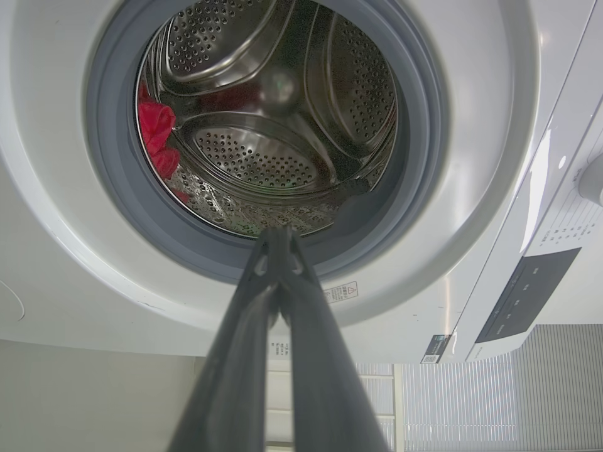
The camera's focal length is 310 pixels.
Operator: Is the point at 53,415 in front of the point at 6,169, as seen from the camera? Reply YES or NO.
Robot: NO.
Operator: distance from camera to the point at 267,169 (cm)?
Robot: 73.4 cm.
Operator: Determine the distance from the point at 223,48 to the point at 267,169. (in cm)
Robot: 26.9 cm.
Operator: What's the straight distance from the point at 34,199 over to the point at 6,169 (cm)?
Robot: 3.9 cm.
